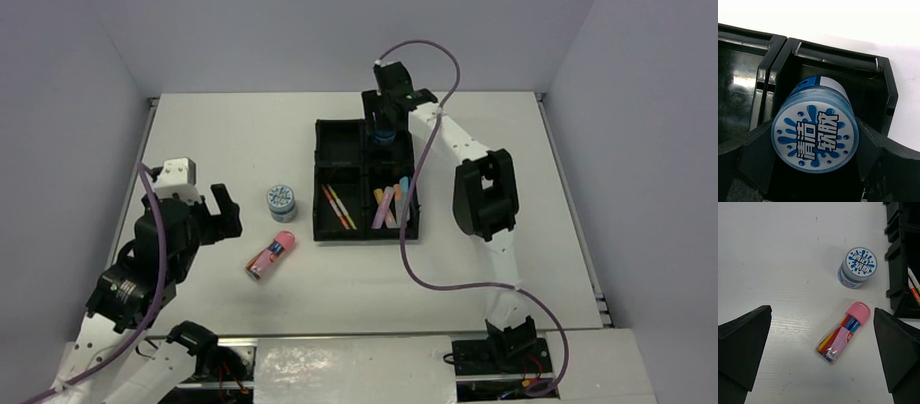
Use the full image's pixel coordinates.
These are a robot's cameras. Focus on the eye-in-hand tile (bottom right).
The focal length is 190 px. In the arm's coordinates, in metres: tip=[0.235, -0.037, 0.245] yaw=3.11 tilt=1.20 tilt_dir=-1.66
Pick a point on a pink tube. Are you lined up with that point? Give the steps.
Pink tube: at (843, 333)
Where the gripper would land if lowered straight down: (807, 334)
Offset right in the picture: about 0.064 m
Offset up in the picture: about 0.000 m
Picture right, in the arm's axes = (cos(yaw), sin(yaw)) = (cos(3.11), sin(3.11)) = (-1.000, 0.032)
Picture up, in the arm's axes = (-sin(yaw), cos(yaw)) = (-0.032, -1.000)
Move = offset right * picture right + offset up * picture up = 0.064 * (-1.000, 0.032) + 0.000 * (-0.032, -1.000) = (-0.064, 0.002) m
New position = tip + move = (0.235, -0.037) + (-0.064, 0.002) = (0.171, -0.035) m
Length of the move = sqrt((-0.064)^2 + 0.002^2) = 0.064 m
Lined up (within 0.02 m)? 0.064 >= 0.02, so no
